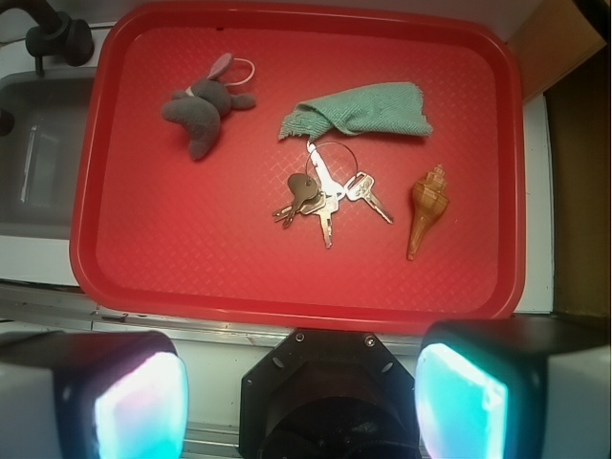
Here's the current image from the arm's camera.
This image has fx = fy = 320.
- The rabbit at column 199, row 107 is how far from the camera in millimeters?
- 266 mm.
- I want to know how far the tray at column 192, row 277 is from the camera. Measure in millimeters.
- 294 mm.
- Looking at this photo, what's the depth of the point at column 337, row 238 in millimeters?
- 294 mm.
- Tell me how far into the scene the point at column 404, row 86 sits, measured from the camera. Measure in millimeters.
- 295 mm.
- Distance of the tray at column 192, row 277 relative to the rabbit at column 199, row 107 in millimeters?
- 152 mm.
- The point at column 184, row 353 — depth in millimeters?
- 289 mm.
